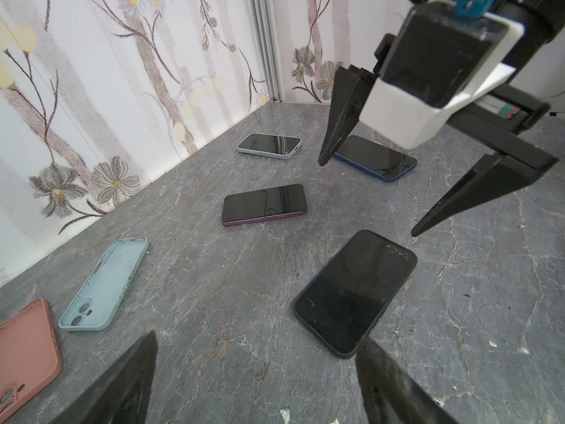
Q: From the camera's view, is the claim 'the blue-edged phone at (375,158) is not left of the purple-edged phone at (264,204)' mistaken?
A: No.
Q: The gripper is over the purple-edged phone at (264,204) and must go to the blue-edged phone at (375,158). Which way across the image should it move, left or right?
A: Right.
